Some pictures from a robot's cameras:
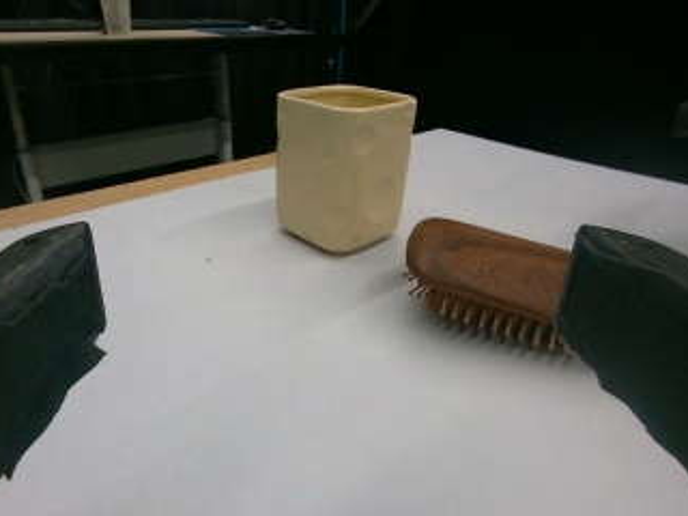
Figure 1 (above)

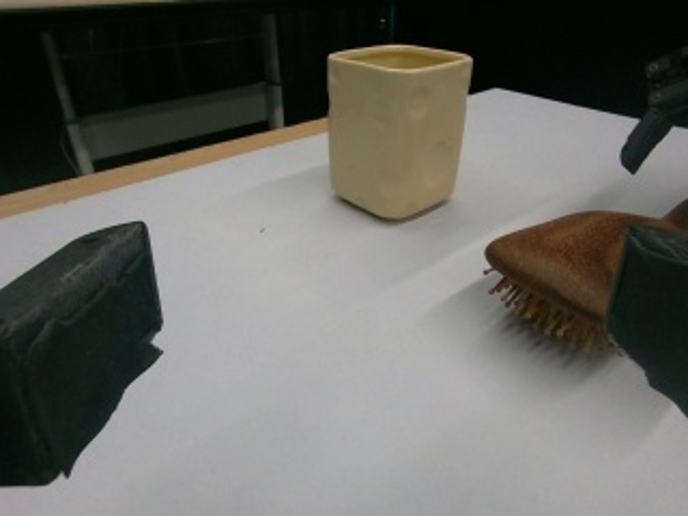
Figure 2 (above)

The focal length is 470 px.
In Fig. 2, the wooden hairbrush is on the right.
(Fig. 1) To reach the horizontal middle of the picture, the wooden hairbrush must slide left.
